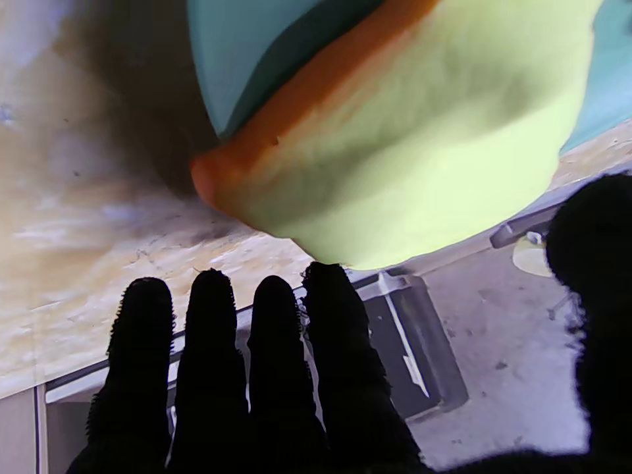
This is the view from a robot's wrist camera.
Of the spot at pixel 392,291 and the spot at pixel 341,111, the one nearer the lens is the spot at pixel 341,111.
In camera coordinates, the spot at pixel 532,413 has a depth of 27.2 cm.
The estimated distance from the spot at pixel 561,319 to the spot at pixel 341,111 is 29.9 cm.
The Euclidean distance from the spot at pixel 81,127 to the spot at pixel 91,98 measures 1.1 cm.
The spot at pixel 81,127 is at a depth of 9.2 cm.
Of the spot at pixel 561,319 and the spot at pixel 91,98, the one farther from the camera is the spot at pixel 561,319.
